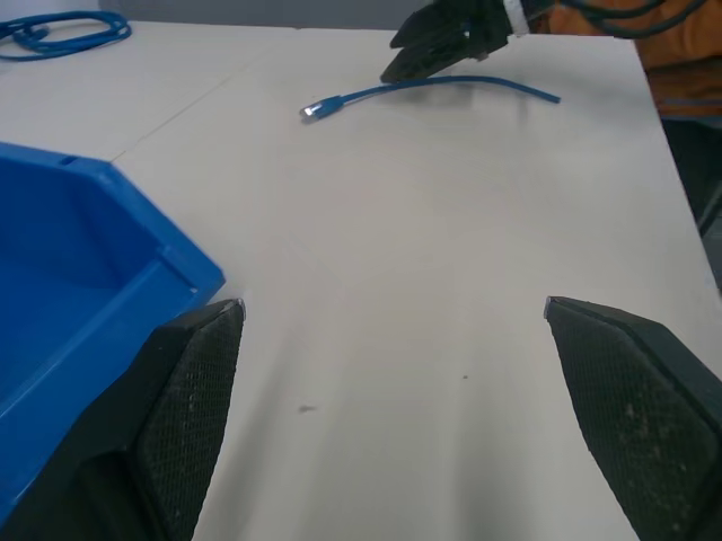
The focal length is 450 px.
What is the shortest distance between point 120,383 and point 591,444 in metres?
0.083

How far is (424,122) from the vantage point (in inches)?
13.75

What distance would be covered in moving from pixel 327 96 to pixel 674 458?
38.7 cm

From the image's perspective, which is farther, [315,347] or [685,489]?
[315,347]

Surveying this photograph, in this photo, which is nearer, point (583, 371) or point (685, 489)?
point (685, 489)

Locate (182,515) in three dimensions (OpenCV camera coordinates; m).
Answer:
(-0.027, 0.037, 0.067)

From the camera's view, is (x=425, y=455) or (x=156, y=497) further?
(x=425, y=455)

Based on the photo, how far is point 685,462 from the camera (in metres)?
0.060

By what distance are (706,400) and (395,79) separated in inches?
14.57

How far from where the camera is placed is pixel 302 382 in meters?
0.186

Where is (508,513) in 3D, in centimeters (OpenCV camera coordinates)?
(4.8, 8.0, 14.5)

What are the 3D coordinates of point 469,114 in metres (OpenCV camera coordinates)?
(0.087, -0.127, 0.355)

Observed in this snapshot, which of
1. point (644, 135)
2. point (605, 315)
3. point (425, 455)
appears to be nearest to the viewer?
point (605, 315)

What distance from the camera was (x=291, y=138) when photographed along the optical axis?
0.343 metres

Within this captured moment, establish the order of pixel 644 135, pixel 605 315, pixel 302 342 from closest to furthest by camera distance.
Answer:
pixel 605 315
pixel 302 342
pixel 644 135

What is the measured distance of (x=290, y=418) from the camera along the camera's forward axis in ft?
0.570

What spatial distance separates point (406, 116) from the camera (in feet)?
1.170

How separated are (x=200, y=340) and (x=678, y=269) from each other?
24.4cm

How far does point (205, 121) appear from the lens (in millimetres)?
377

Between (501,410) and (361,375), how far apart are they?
0.187ft

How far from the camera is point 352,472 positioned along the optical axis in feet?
0.516

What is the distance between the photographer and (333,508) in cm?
14.9

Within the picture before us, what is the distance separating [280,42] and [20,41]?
13.74 inches
